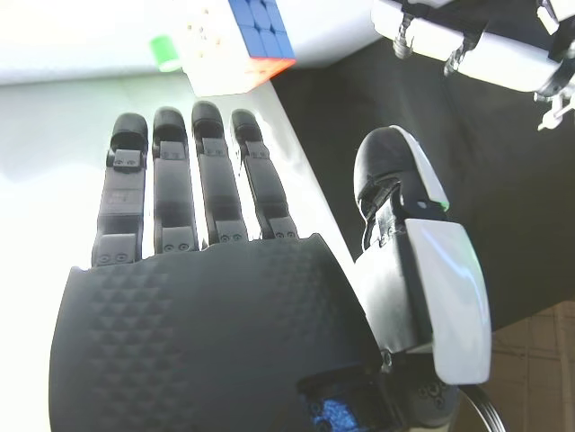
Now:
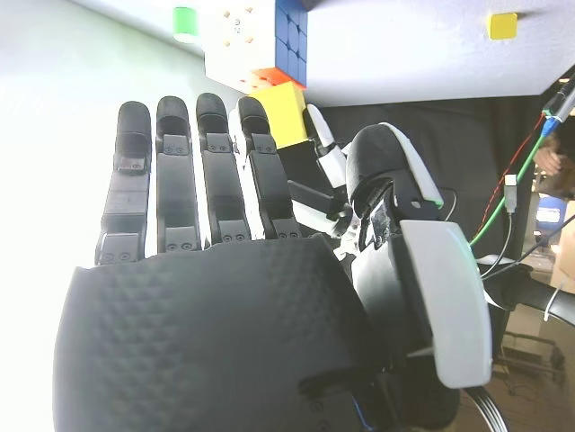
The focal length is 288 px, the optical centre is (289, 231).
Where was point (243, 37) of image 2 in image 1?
[211, 41]
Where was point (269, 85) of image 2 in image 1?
[256, 74]
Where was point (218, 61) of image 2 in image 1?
[201, 75]
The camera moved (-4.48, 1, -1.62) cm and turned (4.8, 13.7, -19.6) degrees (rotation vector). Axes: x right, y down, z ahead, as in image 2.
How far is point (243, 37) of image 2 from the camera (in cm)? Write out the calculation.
Match in image 1: (211, 41)
Lens distortion: too large to triangulate
Depth ≈ 41.9 cm
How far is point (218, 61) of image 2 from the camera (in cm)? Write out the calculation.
Match in image 1: (201, 75)
Lens distortion: small
Without the rotation = (201, 75) rotated by (-4.8, -13.7, 19.6) degrees = (185, 61)
Parallax in x = 185 - 218 = -33 px
Pixels from centre = 185 - 289 = -104 px
Depth = (focal length · move right - pixels from centre · move ahead) / parallax = (288 · (-4.48) - (-104) · (-1.62)) / (-33) = (-1290.24 - 168.48) / (-33) = -1458.72 / (-33) = 44.2 cm
